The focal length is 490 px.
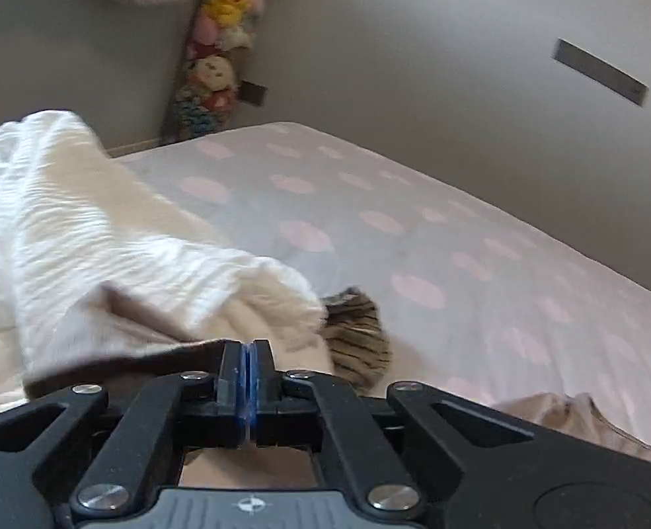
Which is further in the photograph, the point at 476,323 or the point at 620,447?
the point at 476,323

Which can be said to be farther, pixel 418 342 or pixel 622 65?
pixel 622 65

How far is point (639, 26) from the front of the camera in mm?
1542

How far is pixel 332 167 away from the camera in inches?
36.86

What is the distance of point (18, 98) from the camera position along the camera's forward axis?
3.799 feet

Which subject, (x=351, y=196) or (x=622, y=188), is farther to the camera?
(x=622, y=188)

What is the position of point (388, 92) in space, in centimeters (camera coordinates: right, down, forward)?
(26.7, -68.3, 190.0)

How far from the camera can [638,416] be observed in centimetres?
51.6

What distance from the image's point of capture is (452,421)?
3.68 inches

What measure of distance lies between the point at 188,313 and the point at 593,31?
2.03m

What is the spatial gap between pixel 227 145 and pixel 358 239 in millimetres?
343

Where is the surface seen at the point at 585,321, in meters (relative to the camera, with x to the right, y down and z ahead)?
(0.427, 0.096, 0.723)

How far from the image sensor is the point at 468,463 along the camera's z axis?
0.07 metres

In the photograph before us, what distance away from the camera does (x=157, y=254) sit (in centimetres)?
26.4

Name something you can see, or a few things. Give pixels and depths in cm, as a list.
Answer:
- white cloth [36, 244]: 21.8 cm

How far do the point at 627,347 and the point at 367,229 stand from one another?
48.7 centimetres

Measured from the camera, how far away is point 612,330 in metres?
0.74

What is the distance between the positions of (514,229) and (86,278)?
998 millimetres
